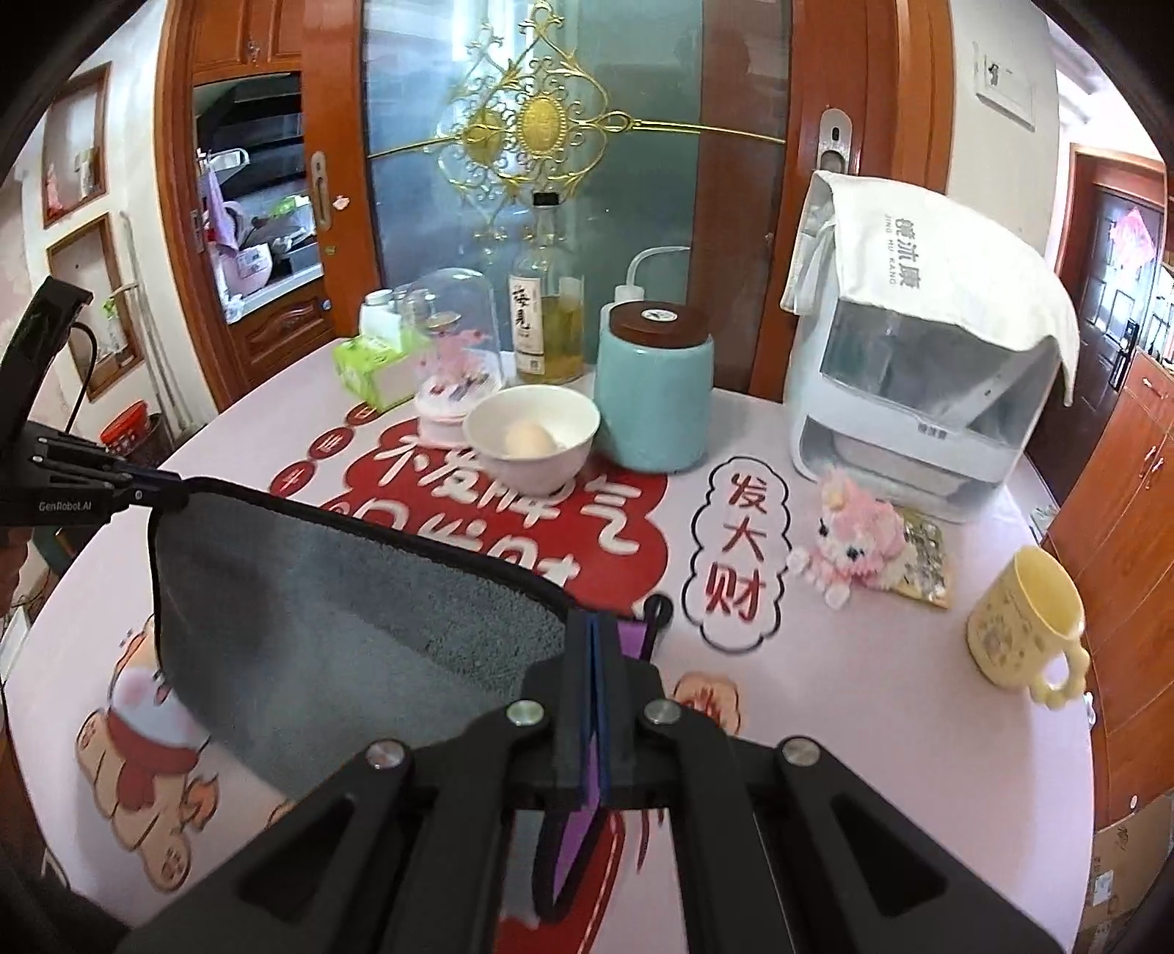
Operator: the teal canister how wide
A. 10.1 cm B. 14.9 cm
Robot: A. 10.1 cm
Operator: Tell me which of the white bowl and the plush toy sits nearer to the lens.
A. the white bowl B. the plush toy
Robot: B. the plush toy
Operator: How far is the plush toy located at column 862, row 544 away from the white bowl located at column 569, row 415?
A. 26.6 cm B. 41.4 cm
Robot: A. 26.6 cm
